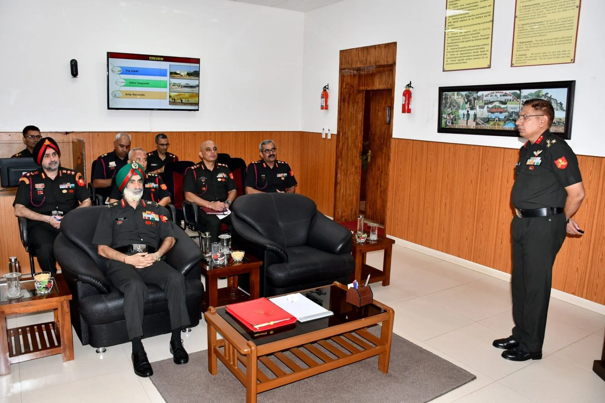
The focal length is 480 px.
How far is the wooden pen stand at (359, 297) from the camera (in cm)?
310.7
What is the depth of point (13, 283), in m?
3.000
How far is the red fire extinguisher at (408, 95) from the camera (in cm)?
591.0
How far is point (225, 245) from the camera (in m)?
3.916
